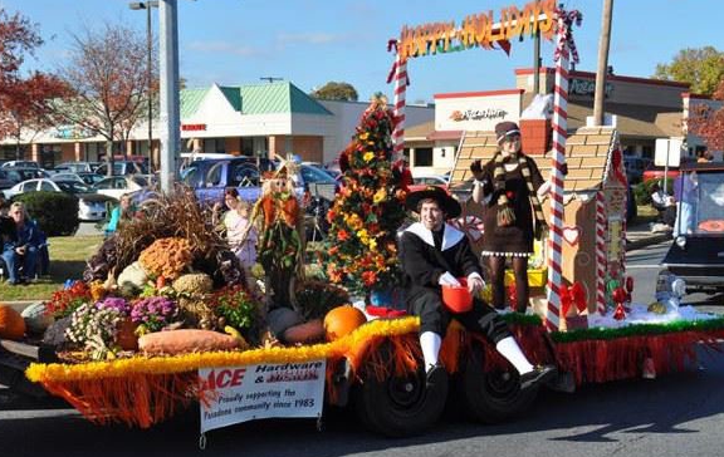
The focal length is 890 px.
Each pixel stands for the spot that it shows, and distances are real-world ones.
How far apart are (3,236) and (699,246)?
909cm

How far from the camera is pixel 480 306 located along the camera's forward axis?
6.27 meters

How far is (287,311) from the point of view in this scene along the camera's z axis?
6.50m

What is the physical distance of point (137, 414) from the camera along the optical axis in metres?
5.30

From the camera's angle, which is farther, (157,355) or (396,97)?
(396,97)

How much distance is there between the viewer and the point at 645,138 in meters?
48.7

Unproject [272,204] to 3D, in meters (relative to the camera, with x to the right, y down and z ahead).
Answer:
(-0.69, -0.19, 6.78)

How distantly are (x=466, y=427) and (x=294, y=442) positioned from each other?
4.13ft

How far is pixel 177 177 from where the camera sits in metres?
9.74

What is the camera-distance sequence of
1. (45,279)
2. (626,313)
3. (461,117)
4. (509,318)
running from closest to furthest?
(509,318)
(626,313)
(45,279)
(461,117)

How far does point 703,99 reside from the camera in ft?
169

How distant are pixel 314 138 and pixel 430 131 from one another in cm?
715

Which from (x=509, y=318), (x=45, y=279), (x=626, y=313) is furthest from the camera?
(x=45, y=279)

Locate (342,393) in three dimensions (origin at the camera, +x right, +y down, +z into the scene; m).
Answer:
(-0.13, 1.10, 5.93)

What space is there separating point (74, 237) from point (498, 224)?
13.2 metres

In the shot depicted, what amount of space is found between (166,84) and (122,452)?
5.83 meters

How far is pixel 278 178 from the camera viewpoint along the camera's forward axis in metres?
6.88

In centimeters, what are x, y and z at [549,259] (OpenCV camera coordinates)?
(155, 25, 731)

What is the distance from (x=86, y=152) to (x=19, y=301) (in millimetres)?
55315

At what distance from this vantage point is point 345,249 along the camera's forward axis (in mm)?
7199

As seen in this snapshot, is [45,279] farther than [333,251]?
Yes

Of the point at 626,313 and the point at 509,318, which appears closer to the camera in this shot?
the point at 509,318

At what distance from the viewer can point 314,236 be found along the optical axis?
8523mm
